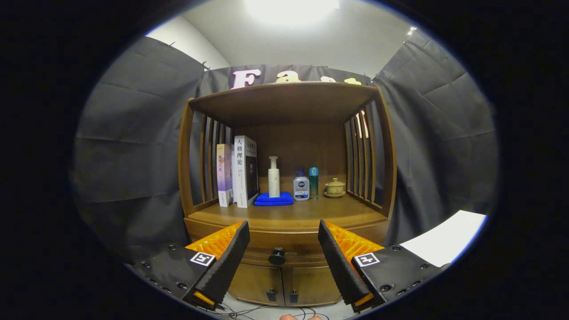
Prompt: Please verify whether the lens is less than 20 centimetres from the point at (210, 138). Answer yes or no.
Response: No

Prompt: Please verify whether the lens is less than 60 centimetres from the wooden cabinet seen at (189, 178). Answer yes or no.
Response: Yes

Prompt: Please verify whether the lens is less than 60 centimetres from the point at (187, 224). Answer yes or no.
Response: Yes

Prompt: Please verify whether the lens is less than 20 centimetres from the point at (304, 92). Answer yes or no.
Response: No

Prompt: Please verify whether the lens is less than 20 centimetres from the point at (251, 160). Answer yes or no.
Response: No

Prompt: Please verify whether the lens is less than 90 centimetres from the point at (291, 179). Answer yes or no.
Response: Yes

